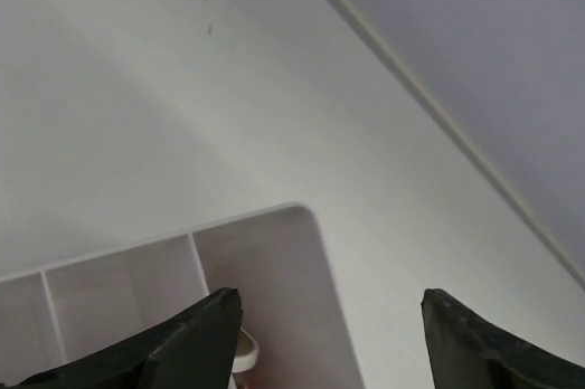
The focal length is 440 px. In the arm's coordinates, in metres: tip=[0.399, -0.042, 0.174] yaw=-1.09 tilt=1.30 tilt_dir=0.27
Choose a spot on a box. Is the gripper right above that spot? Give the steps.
Box: pixel (330, 299)
Spot straight below the gripper: (180, 346)
Gap right in the picture ≈ 0.023 m
Gap up in the picture ≈ 0.009 m
Picture right, in the arm's axes = (cos(yaw), sin(yaw)) = (cos(-1.09), sin(-1.09)) = (0.462, -0.887)
Picture up, in the arm's axes = (-sin(yaw), cos(yaw)) = (0.887, 0.462)
Move = gap right · picture right + gap up · picture up = 0.023 · (0.462, -0.887) + 0.009 · (0.887, 0.462) = (0.019, -0.016) m
New position = tip + move = (0.399, -0.042) + (0.019, -0.016) = (0.418, -0.058) m
Distance to move = √(0.019² + (-0.016)²) = 0.025 m
Lined up (within 0.02 m)? 0.025 ≥ 0.02, so no
